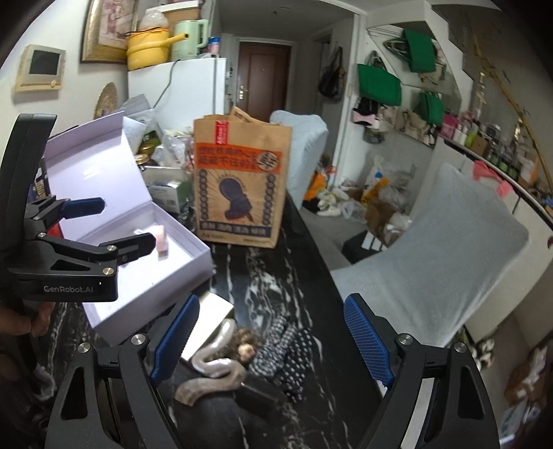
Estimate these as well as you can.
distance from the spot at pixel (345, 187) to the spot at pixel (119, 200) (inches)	80.5
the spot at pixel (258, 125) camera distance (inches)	10.8
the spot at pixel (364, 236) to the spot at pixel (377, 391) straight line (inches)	53.7
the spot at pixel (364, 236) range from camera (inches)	57.0
